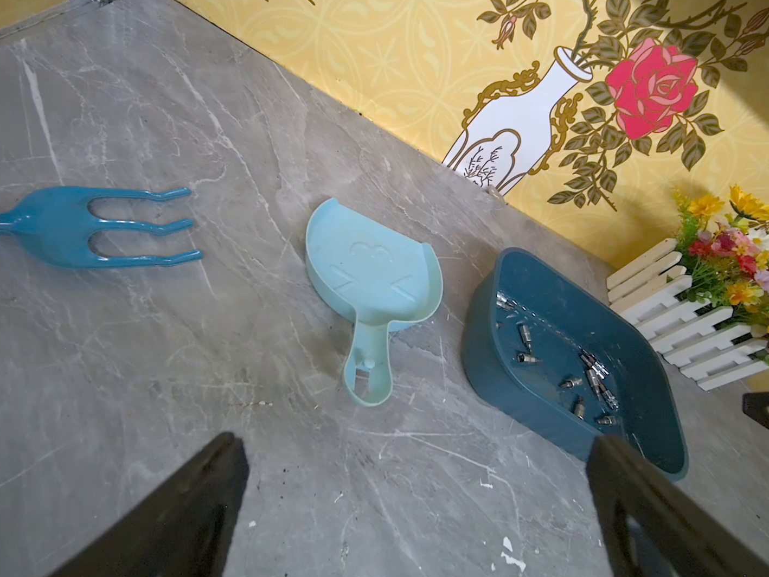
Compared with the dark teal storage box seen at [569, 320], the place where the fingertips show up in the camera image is lower.
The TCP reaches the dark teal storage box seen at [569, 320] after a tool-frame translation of 19.6 centimeters to the right, 19.0 centimeters down and 30.3 centimeters forward.
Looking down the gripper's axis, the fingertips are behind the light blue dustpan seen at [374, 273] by 25.8 centimeters.
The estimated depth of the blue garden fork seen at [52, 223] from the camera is 23.9 centimeters.
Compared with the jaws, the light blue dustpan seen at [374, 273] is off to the left.
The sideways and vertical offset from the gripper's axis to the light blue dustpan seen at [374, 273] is 3.8 centimeters to the left and 10.0 centimeters down.
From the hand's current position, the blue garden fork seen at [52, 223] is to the left.
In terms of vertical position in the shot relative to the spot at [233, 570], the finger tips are further up.
